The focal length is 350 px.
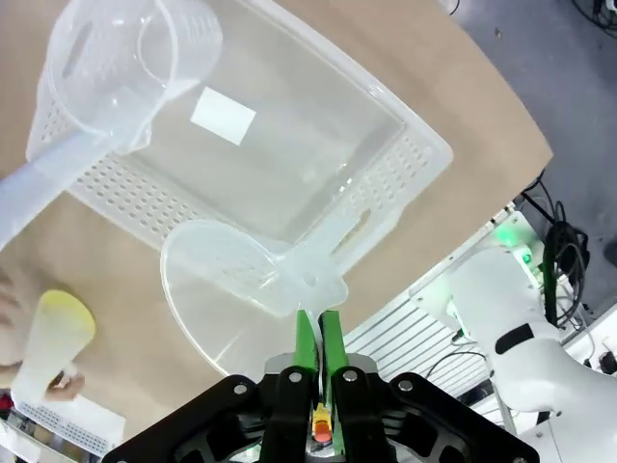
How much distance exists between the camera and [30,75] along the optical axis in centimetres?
25.6

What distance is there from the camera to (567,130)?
3.398ft

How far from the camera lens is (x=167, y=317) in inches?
17.39

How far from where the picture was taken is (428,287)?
0.576 meters

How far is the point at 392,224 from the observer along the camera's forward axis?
260 mm

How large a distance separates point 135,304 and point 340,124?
0.352 m

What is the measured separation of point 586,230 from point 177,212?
171.6 cm

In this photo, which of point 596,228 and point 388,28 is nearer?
point 388,28

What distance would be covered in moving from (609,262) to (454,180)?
1.834 metres

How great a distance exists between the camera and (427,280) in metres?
0.572

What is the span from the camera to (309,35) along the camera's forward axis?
0.627ft

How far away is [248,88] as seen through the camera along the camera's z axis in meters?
0.279

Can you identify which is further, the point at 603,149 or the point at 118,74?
the point at 603,149

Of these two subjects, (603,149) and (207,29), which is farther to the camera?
(603,149)

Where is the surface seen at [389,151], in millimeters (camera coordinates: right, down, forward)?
(72, -78, 307)

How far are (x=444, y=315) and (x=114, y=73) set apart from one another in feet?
2.075

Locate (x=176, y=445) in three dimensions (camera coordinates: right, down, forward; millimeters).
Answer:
(-35, 54, 75)

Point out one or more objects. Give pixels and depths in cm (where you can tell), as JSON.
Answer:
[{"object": "basket", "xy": [386, 153], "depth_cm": 30.9}, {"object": "funnel", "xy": [230, 289]}]
